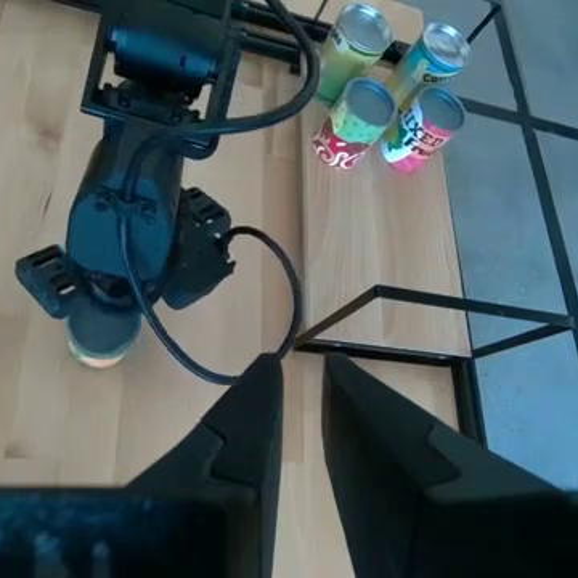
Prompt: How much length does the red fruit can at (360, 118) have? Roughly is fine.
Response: 10 centimetres or so.

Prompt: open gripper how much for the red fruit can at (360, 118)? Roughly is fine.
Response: 6 centimetres or so.

